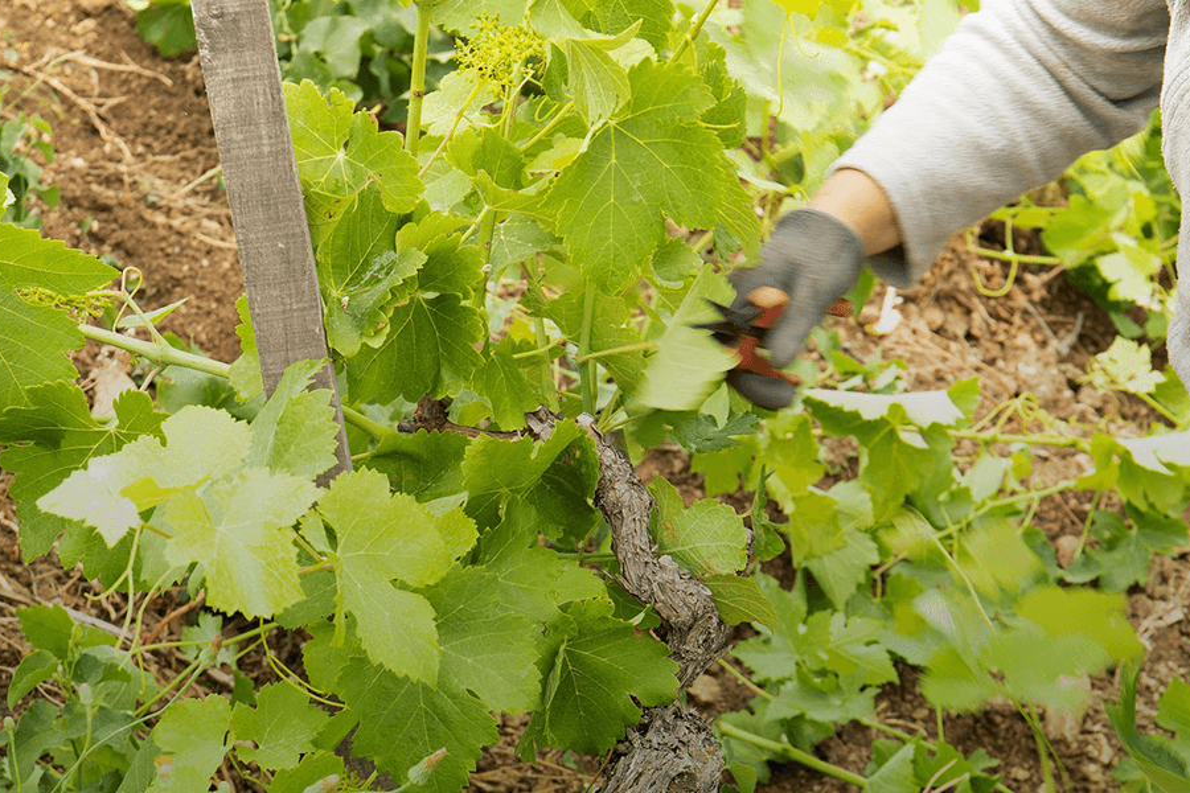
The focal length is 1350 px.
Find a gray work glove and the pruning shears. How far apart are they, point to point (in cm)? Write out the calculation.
Gray work glove: at (807, 286), depth ≈ 100.6 cm
Pruning shears: at (750, 339), depth ≈ 98.7 cm
Offset across the image ≈ 5.9 cm
Depth offset = 100.6 − 98.7 = 1.9 cm
Straight-line distance = √(offset across the image² + depth offset²) = √(5.9² + 1.9²) = 6.2 cm
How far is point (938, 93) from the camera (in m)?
1.067
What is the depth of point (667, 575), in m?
0.976
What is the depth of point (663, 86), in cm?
87.4
